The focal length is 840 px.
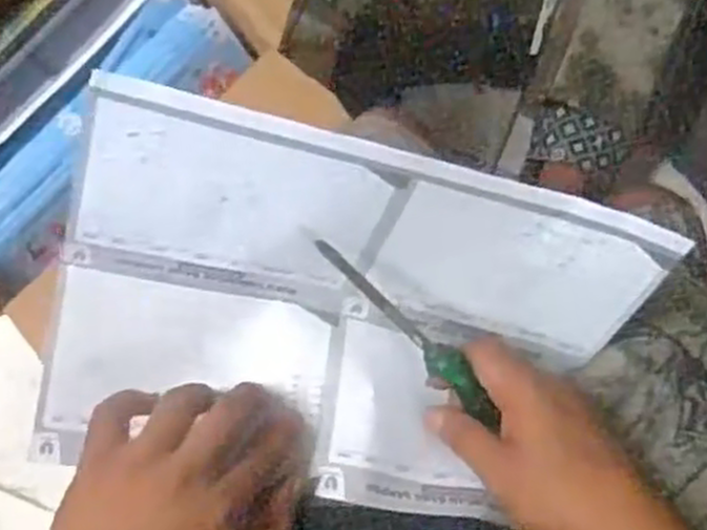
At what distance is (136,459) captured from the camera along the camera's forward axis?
389 millimetres

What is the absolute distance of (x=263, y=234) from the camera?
1.441ft

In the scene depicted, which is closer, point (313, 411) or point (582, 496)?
point (582, 496)

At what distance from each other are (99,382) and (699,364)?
34.0cm

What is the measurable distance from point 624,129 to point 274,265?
62.1 cm

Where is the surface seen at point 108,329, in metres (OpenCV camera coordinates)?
(-0.132, 0.036, 0.452)

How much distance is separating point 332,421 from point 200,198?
138 millimetres

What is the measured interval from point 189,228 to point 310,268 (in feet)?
0.229

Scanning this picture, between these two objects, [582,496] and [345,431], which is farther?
[345,431]

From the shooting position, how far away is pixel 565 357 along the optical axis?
495mm

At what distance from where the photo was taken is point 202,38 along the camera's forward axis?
0.762m

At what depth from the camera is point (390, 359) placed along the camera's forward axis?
0.472m

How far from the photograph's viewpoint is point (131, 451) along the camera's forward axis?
0.391m

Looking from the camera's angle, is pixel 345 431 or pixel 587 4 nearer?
pixel 345 431

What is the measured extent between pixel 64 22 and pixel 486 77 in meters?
0.510

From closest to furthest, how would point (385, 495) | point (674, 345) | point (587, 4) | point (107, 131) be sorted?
point (107, 131) → point (385, 495) → point (674, 345) → point (587, 4)

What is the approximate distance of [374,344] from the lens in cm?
47.4

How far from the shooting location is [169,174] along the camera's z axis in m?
0.406

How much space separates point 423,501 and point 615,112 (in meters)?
0.639

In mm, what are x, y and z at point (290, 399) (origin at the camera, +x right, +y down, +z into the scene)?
(-35, 75, 456)

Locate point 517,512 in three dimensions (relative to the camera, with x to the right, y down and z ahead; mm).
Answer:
(81, 123, 410)

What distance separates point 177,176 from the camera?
408mm

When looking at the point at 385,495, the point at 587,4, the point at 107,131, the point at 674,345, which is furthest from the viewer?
the point at 587,4
